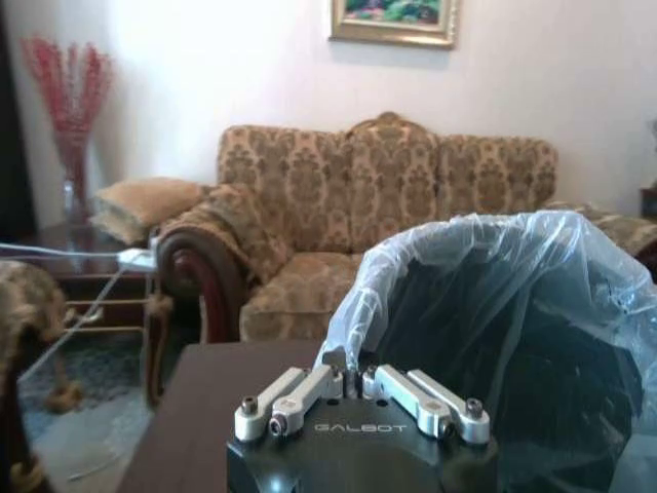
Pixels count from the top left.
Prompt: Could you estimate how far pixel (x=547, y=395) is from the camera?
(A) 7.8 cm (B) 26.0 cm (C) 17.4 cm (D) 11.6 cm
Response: B

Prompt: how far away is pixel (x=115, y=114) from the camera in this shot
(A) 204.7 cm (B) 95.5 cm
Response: A

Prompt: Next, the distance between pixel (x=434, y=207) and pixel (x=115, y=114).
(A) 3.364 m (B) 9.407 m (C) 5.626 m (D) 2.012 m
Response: D

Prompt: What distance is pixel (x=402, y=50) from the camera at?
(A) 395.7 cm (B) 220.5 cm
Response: B

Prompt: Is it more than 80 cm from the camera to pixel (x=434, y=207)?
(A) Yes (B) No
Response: A

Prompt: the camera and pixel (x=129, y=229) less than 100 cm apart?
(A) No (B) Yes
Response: A

